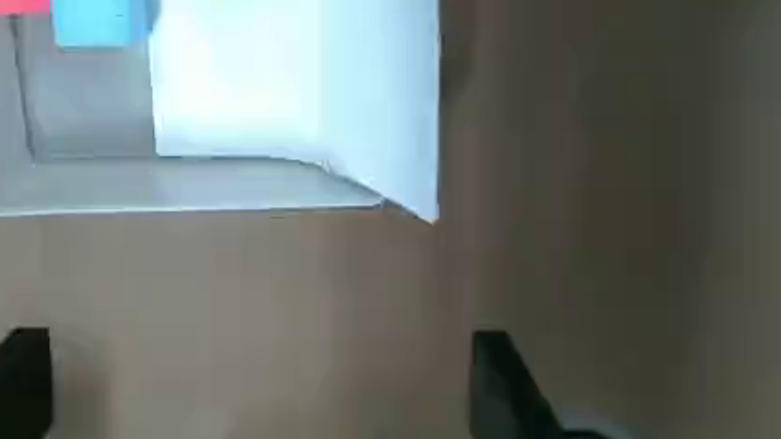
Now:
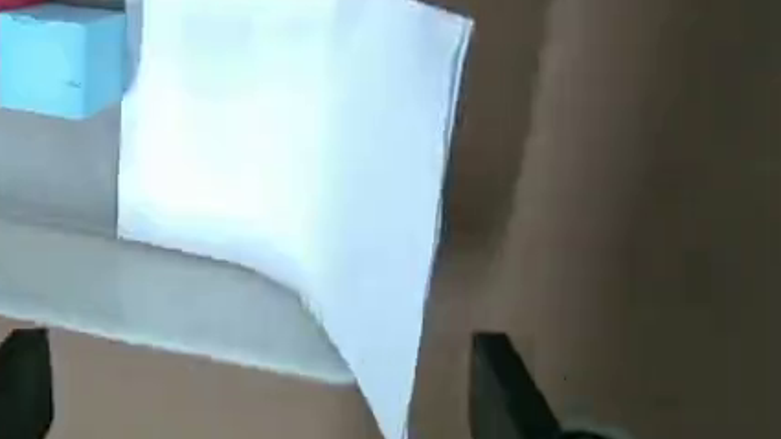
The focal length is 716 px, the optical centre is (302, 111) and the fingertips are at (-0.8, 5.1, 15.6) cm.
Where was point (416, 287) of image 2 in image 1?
[428, 108]
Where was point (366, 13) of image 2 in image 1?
out of view
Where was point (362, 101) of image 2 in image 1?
out of view
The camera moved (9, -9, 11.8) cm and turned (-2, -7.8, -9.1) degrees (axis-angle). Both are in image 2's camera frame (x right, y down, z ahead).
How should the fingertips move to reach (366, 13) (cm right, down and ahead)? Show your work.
Match in image 1: out of view, so can't triangulate
Depth: about 39.3 cm
Right of the camera = (x - centre x) * depth / focal length = (366 - 302) * 39.3 / 716 = 3.5 cm
Down from the camera = (y - centre y) * depth / focal length = (13 - 111) * 39.3 / 716 = -5.4 cm
Offset = (right, down, depth) - fingertips = (3.5, -5.4, 39.3) - (-0.8, 5.1, 15.6) = (4.3, -10.5, 23.7) cm
Would closing now pinch that exact spot? no
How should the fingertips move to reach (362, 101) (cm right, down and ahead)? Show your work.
Match in image 1: out of view, so can't triangulate
Depth: about 39.6 cm
Right of the camera = (x - centre x) * depth / focal length = (362 - 302) * 39.6 / 716 = 3.3 cm
Down from the camera = (y - centre y) * depth / focal length = (101 - 111) * 39.6 / 716 = -0.6 cm
Offset = (right, down, depth) - fingertips = (3.3, -0.6, 39.6) - (-0.8, 5.1, 15.6) = (4.1, -5.7, 24.0) cm
Would closing now pinch that exact spot? no
